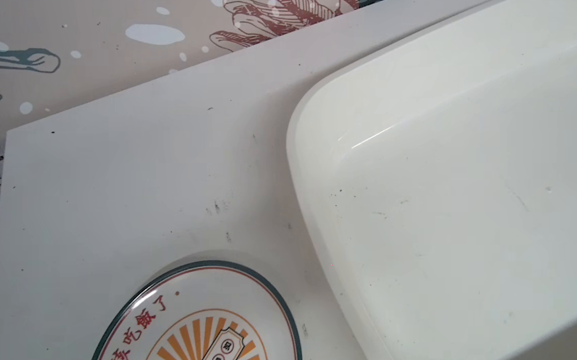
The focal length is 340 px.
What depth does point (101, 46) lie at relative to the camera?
0.460m

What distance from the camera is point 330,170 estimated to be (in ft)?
1.176

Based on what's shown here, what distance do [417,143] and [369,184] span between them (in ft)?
0.234

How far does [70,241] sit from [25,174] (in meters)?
0.120

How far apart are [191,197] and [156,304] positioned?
0.109 m

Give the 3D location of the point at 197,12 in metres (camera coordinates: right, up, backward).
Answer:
(-0.111, 0.198, -0.460)

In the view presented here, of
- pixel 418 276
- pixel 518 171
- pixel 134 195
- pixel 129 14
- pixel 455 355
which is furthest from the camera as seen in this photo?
pixel 129 14

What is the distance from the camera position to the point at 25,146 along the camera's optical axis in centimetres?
47.6

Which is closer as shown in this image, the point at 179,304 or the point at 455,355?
the point at 455,355

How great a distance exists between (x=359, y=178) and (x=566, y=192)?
0.669 ft

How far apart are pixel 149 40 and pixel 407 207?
14.79 inches

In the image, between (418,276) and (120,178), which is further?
(120,178)

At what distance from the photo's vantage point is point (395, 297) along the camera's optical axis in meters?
0.291

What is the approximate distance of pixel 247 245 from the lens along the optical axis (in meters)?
0.352

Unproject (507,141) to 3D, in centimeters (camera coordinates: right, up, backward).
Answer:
(23.6, 3.9, -34.0)

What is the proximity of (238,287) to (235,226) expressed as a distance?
64mm

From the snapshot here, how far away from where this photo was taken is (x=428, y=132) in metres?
0.363

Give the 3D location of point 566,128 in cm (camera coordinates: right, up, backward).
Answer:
(30.0, 5.2, -33.3)

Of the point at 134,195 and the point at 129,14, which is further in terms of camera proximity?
the point at 129,14

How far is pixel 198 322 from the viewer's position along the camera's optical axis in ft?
1.055

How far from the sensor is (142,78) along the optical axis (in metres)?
0.505

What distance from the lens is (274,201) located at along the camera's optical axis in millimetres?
370

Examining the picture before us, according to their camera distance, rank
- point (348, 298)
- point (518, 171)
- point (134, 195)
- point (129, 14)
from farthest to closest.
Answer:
point (129, 14) > point (134, 195) > point (518, 171) > point (348, 298)
